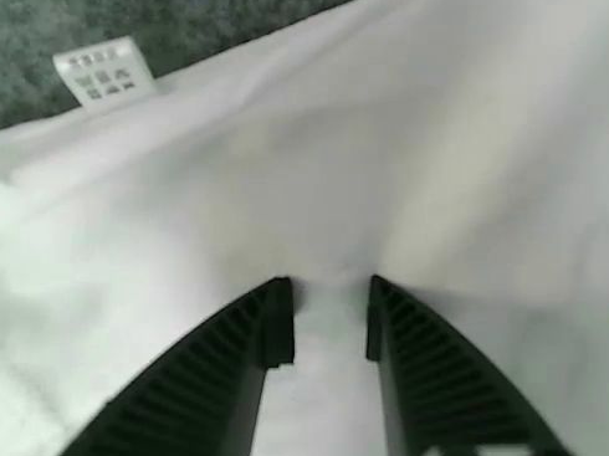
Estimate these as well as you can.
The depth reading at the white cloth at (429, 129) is 14.0 cm.
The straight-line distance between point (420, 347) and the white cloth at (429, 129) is 5.9 cm.
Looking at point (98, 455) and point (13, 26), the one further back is point (13, 26).
